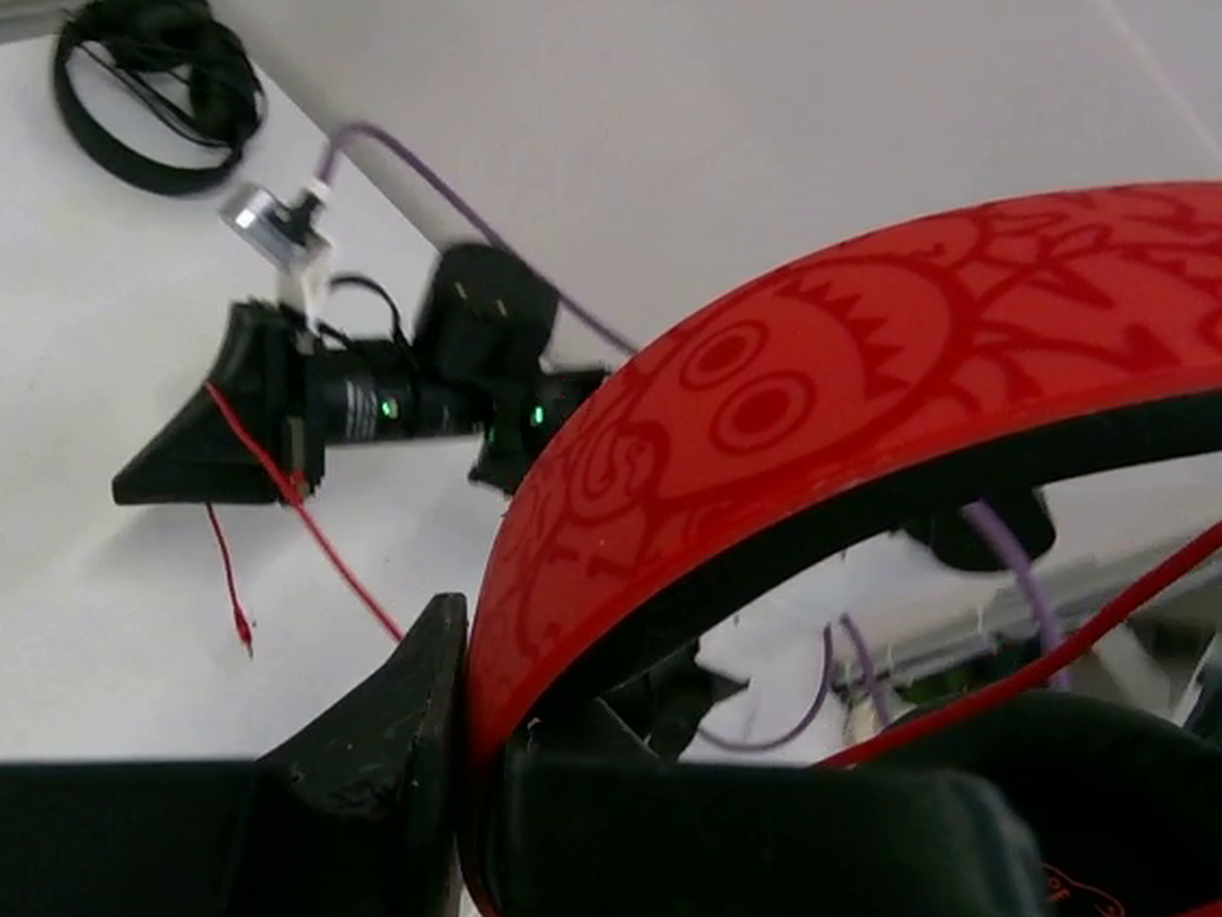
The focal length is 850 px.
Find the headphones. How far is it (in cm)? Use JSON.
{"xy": [152, 37], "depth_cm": 70.4}
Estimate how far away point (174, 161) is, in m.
0.74
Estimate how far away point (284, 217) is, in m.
0.42
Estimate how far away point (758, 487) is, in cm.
7.2
